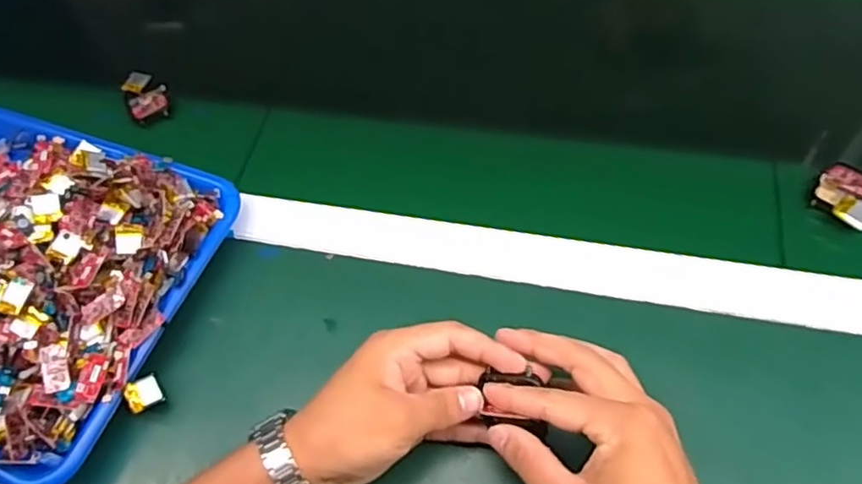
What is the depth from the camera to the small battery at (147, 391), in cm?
41.9
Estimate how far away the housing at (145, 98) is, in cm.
57.8
